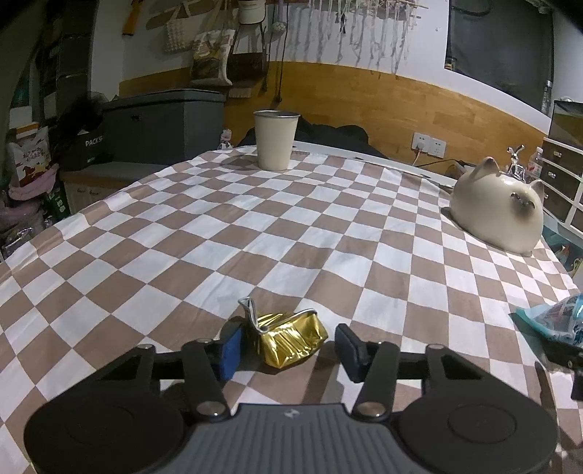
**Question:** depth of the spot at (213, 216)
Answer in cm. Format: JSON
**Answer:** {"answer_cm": 29.7}

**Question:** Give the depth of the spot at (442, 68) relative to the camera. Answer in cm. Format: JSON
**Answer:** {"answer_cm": 89.1}

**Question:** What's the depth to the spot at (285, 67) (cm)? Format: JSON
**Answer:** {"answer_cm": 112.6}

